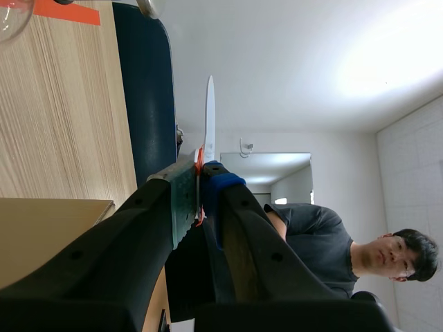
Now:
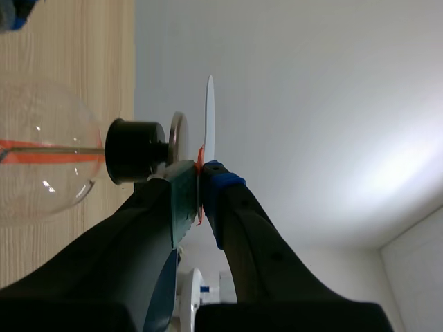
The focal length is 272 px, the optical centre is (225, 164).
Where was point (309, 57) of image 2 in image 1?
out of view
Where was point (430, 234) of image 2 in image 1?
[430, 119]
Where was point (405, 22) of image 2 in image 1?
out of view
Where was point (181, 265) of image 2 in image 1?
[182, 147]
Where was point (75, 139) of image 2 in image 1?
out of view
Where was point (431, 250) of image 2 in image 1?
[426, 133]
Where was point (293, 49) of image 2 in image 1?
out of view
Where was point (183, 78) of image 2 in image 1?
out of view
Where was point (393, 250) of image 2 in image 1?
[389, 134]
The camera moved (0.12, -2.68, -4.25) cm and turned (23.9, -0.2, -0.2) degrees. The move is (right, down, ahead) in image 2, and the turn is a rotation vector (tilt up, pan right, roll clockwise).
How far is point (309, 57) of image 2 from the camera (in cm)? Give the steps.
Match in image 1: out of view, so can't triangulate
Estimated depth ≈ 100.1 cm
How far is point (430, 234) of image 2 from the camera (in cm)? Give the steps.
Match in image 1: (430, 119)
Lens distortion: small
With the camera's turn undone = (430, 119) rotated by (-23.9, 0.2, 0.2) degrees = (436, 235)
Parallax in x = 436 - 430 = 6 px, too small to triangulate
Estimated depth ≈ 204.3 cm
